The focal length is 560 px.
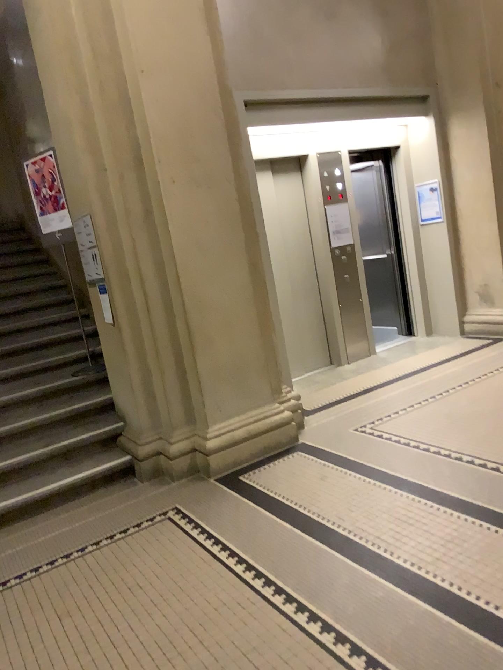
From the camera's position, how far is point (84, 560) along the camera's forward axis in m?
2.81

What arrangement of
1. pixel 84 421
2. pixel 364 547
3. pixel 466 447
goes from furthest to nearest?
1. pixel 84 421
2. pixel 466 447
3. pixel 364 547

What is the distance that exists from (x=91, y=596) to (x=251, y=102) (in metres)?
3.97

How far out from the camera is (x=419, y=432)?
3672 mm

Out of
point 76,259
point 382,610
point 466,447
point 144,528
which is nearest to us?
point 382,610

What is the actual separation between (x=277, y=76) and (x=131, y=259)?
7.94 ft

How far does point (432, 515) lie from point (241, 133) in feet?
9.00

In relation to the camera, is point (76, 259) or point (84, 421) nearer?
point (84, 421)

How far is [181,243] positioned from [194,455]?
4.61 feet

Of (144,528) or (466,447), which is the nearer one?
(144,528)

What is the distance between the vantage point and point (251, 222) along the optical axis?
12.9ft

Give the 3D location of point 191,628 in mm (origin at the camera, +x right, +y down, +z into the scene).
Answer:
(-230, 1170, 2162)

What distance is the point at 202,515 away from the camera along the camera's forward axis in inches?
121

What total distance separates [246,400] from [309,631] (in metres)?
1.95

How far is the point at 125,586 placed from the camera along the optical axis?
99.1 inches

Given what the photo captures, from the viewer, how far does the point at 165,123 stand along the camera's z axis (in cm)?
345

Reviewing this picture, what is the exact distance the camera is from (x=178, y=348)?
3713mm

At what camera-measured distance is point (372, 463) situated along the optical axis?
3332 millimetres

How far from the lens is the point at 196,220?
360cm

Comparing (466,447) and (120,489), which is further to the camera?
(120,489)

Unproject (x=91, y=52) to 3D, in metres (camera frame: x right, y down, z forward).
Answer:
(-0.96, -1.68, 3.38)

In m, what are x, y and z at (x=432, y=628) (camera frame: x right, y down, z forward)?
(0.63, 1.05, 1.93)

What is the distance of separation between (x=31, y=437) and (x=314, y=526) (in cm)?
227
